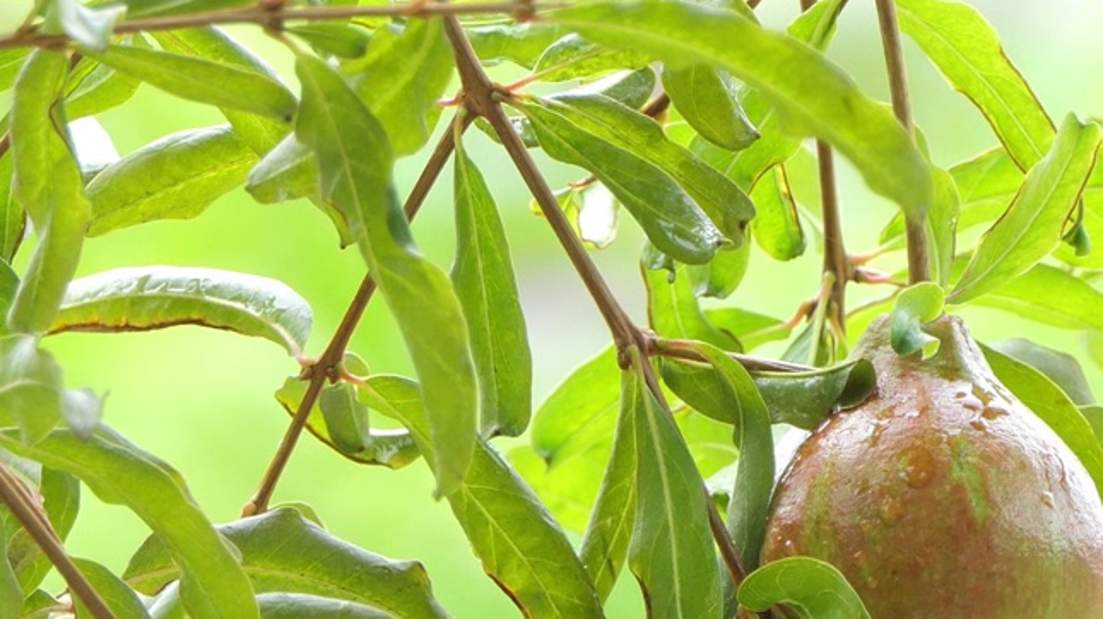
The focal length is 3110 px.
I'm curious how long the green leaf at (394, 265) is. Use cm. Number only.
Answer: 5.8
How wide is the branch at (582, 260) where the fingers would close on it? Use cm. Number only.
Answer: 0.3
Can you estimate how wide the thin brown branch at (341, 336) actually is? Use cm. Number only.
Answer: 0.2
